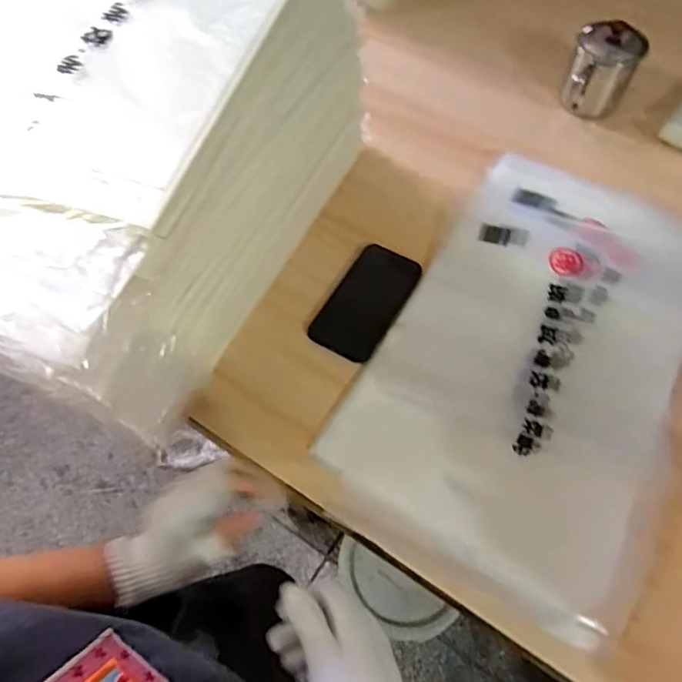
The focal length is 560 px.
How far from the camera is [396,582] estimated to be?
1.074 meters

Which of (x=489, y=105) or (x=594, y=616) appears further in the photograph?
(x=489, y=105)

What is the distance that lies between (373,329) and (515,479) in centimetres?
21.8

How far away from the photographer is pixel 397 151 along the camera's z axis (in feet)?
2.472

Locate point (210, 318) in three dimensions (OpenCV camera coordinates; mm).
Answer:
(-126, -22, 538)

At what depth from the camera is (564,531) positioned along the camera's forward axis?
0.517m

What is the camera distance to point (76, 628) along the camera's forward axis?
277 mm

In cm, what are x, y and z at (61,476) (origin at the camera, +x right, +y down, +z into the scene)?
(-70.6, 34.1, 140.5)

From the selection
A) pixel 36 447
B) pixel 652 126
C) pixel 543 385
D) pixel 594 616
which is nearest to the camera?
pixel 594 616

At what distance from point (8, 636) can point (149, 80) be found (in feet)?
1.207

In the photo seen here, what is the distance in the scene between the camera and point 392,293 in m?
0.650

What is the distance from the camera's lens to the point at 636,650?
47.5cm

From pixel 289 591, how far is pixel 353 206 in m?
0.458

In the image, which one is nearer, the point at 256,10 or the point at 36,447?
the point at 256,10

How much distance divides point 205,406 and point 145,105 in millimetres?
308

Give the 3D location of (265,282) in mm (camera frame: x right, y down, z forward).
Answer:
(-85, -66, 626)

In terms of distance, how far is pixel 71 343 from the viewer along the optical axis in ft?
1.138

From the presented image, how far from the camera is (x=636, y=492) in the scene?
525 millimetres

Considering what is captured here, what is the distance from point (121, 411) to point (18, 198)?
19.4cm

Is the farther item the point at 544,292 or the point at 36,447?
the point at 36,447

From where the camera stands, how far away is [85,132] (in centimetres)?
39.2

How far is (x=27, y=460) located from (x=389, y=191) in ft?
4.033

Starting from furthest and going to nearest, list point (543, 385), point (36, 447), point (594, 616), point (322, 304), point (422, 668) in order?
point (36, 447)
point (422, 668)
point (322, 304)
point (543, 385)
point (594, 616)
